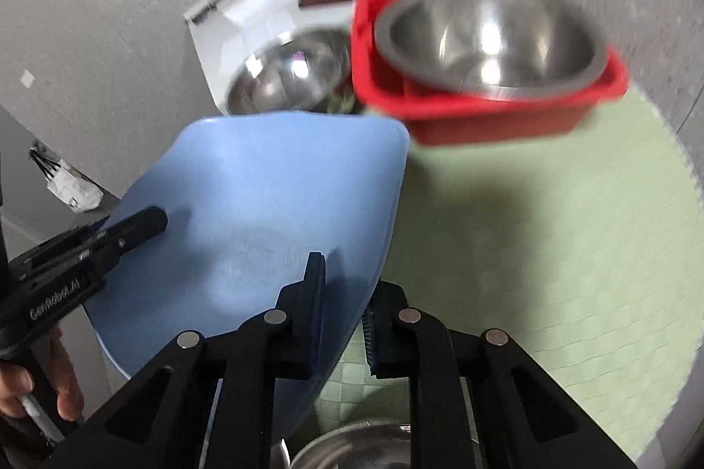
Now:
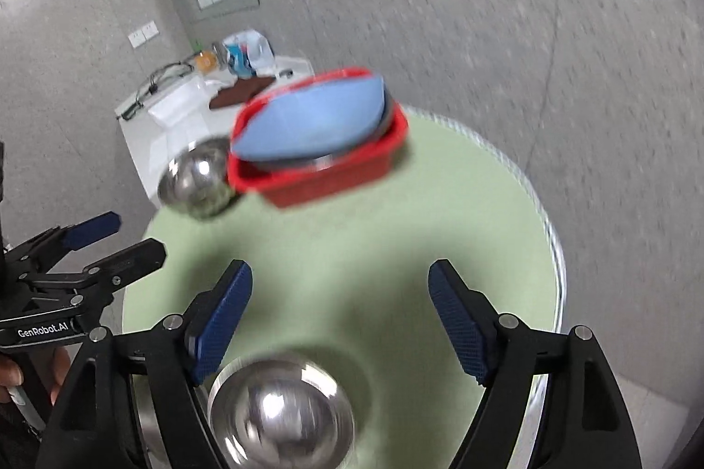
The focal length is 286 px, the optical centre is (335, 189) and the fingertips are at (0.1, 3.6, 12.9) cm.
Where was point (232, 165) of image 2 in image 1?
[362, 66]
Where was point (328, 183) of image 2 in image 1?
[502, 125]
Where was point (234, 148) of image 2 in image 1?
[363, 43]
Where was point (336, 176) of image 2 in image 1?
[517, 117]
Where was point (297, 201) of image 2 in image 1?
[450, 140]
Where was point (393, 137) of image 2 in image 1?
[610, 86]
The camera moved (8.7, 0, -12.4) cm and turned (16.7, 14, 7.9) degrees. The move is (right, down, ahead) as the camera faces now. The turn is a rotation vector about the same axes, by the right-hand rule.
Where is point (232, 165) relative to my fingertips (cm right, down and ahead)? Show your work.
Same point in image 1: (362, 66)
Lens distortion: too large to triangulate
Estimated depth ≈ 33.5 cm
Right of the camera ≈ -12.7 cm
Down from the camera ≈ -3.0 cm
Offset = (right, down, depth) - fingertips = (-12.7, -3.0, 33.5) - (0.1, 3.6, 12.9) = (-12.8, -6.6, 20.6) cm
Would closing now pinch that exact spot? no
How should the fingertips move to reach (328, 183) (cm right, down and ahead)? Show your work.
Same point in image 1: (502, 125)
Lens distortion: too large to triangulate
Estimated depth ≈ 34.2 cm
Right of the camera = (x - centre x) · depth / focal length = (328 - 335) · 34.2 / 286 = -0.8 cm
Down from the camera = (y - centre y) · depth / focal length = (183 - 189) · 34.2 / 286 = -0.7 cm
Offset = (right, down, depth) - fingertips = (-0.8, -0.7, 34.2) - (0.1, 3.6, 12.9) = (-0.9, -4.3, 21.3) cm
Would closing now pinch that exact spot? no
